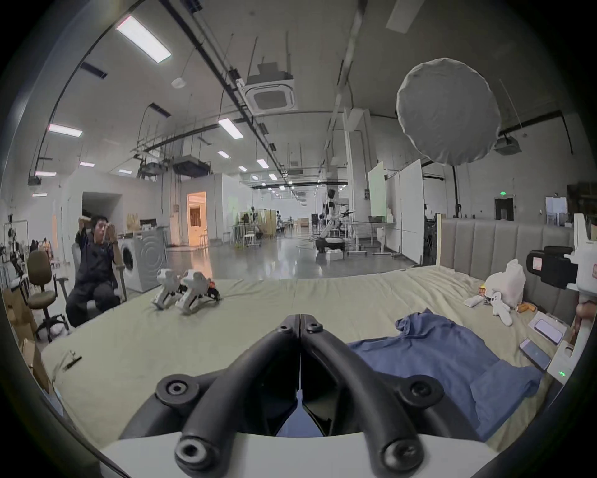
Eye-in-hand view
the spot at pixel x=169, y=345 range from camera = 1.3 ft
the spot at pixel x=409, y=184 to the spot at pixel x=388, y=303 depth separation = 6.7 ft
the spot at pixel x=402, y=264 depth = 9.2 ft
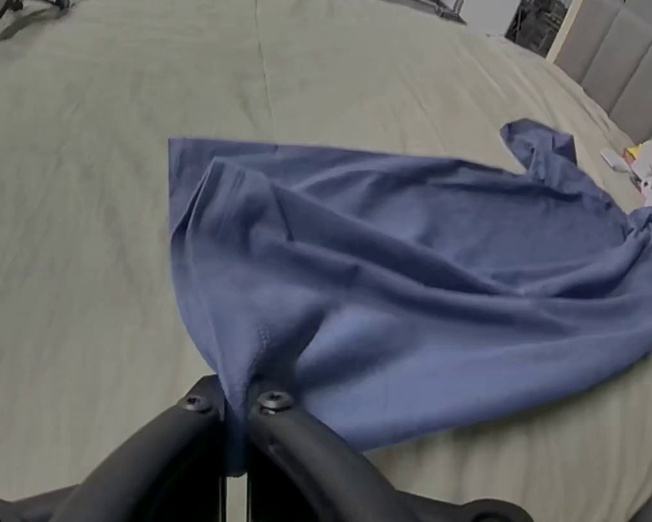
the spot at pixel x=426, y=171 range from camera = 1.1 ft
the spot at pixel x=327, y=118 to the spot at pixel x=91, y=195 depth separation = 0.5 ft
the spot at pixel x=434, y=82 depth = 1.8 ft
